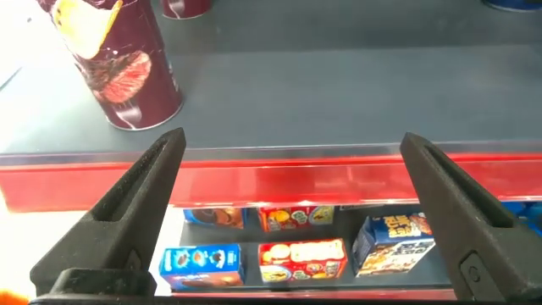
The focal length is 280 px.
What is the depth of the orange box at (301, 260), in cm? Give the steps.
Actual size ≈ 15.1 cm
Endpoints: (259, 263), (346, 257)
Apparent size = √((346 − 259)² + (263 − 257)²) = 87 px
Depth = focal length × actual size ÷ apparent size = 280 × 15.1 ÷ 87 = 48.6 cm
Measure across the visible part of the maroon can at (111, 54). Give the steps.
Actual size ≈ 6.4 cm
Endpoints: (81, 72), (157, 28)
Apparent size = √((157 − 81)² + (72 − 28)²) = 88 px
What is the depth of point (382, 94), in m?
0.250
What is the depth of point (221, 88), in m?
0.266
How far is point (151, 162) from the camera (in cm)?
10.3
